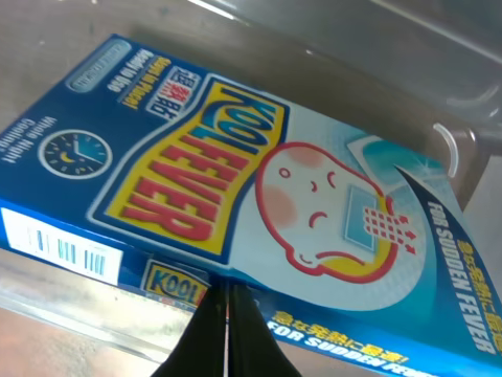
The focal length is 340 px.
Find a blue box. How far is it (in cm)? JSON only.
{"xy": [164, 181], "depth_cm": 10.4}
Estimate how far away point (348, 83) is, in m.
0.182
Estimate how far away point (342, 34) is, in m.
0.178
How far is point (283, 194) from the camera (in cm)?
11.6
